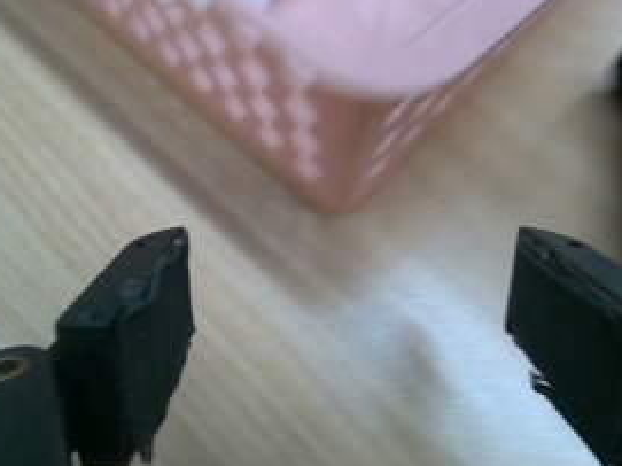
Q: Depth reading at point 411,171?
a. 0.315m b. 0.168m
A: b
Q: How far off is point 60,159 from whoever took this picture?
a. 0.115m b. 0.173m
A: b
Q: What's the spatial distance between point 586,407 and point 354,255?
a. 0.219m b. 0.139m c. 0.088m
A: c
